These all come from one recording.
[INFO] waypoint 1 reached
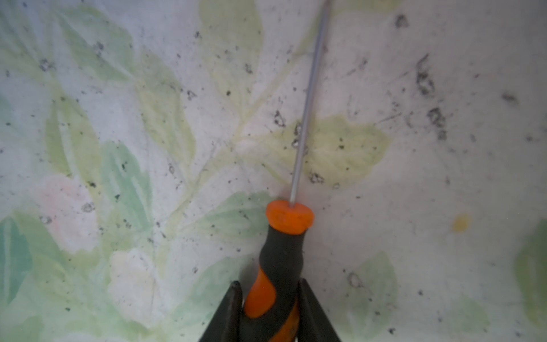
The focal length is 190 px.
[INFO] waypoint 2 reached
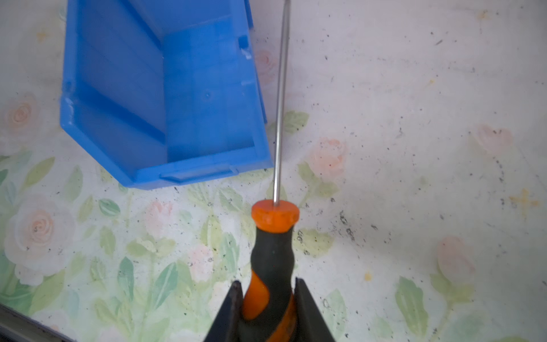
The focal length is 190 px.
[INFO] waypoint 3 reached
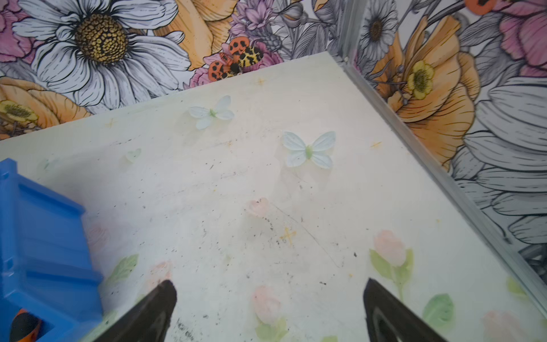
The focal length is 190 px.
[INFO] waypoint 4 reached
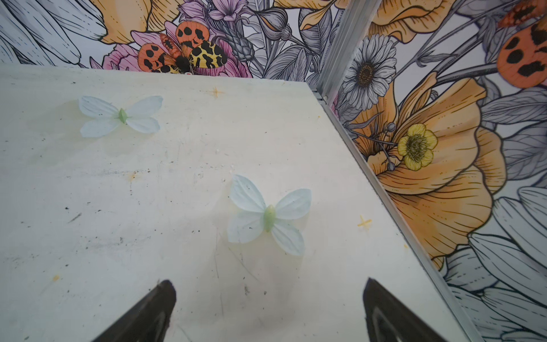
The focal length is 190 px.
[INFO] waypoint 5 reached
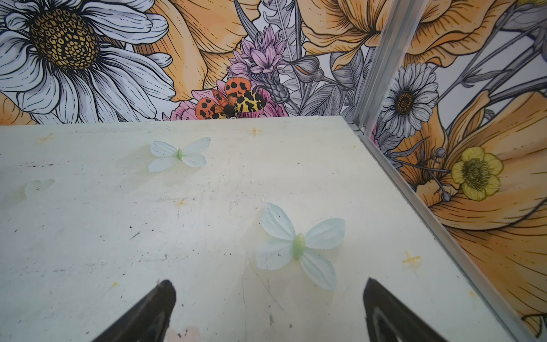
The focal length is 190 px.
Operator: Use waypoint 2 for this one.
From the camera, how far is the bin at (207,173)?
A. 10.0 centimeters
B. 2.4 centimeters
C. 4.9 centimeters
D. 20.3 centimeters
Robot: D.
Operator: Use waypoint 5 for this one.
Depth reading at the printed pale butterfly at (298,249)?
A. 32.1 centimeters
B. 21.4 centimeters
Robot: B.
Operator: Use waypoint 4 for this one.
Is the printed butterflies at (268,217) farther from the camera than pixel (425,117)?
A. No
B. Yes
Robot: A.
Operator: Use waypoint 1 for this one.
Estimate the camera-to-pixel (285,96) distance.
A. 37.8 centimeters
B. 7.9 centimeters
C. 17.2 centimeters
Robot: B.
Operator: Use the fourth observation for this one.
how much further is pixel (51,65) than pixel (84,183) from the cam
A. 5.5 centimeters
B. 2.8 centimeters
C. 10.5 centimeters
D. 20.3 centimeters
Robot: C.
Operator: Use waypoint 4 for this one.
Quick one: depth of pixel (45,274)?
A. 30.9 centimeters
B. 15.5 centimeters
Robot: B.
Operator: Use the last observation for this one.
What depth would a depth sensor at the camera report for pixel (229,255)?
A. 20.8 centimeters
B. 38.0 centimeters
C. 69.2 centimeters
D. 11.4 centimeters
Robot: A.
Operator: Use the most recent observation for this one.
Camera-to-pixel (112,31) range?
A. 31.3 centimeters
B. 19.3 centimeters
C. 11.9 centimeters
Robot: A.
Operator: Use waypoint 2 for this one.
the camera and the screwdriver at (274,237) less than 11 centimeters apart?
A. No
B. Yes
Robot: B.
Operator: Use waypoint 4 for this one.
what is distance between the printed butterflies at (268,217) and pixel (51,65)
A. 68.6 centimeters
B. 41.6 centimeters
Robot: B.
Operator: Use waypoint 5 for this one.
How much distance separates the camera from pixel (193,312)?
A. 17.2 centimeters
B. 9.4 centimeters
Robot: A.
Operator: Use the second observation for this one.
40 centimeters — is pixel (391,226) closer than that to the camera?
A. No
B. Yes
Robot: B.
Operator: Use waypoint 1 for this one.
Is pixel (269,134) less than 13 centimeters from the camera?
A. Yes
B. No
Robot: A.
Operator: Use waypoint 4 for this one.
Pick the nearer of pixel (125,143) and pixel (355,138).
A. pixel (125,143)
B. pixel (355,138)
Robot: A.
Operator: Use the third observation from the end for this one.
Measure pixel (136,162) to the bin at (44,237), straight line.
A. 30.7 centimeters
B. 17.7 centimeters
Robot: B.
